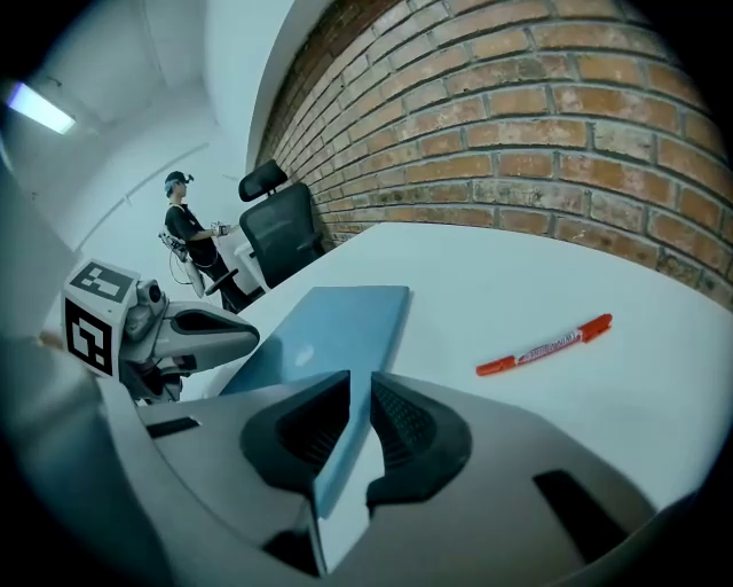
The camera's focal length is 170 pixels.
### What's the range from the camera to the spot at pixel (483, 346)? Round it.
approximately 0.12 metres

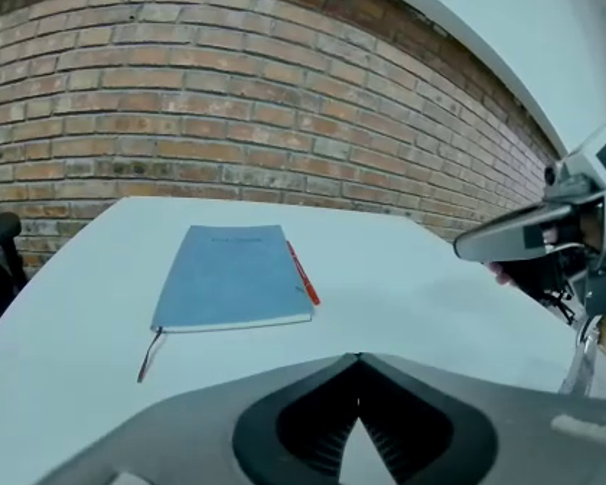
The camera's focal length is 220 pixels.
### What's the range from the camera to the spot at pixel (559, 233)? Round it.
approximately 0.09 metres

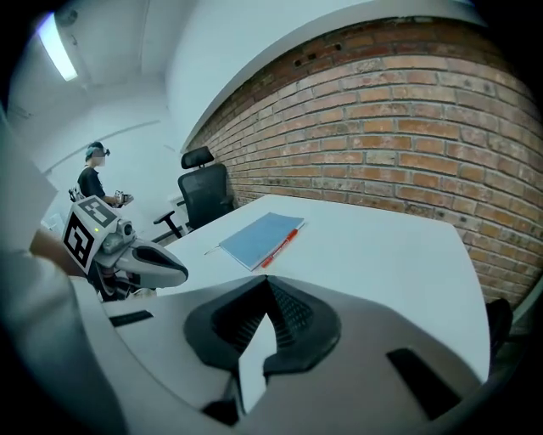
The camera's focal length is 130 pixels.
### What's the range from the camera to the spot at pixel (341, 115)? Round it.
approximately 0.39 metres

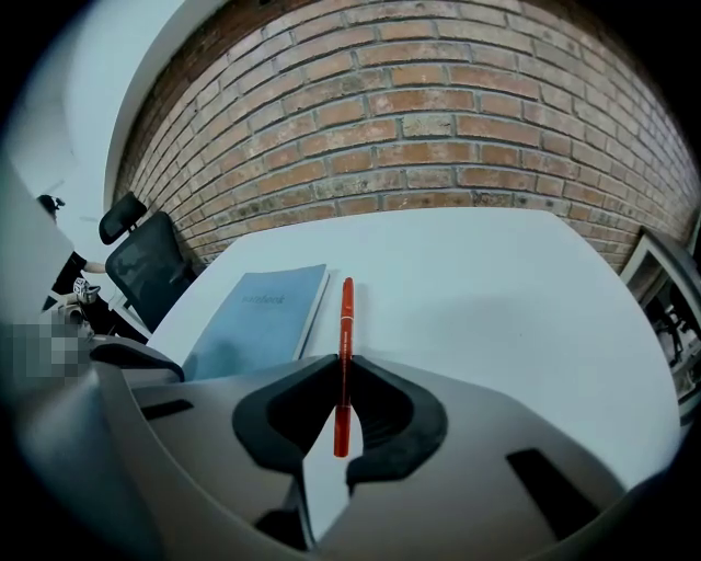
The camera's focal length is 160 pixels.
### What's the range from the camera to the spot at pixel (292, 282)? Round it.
approximately 0.20 metres

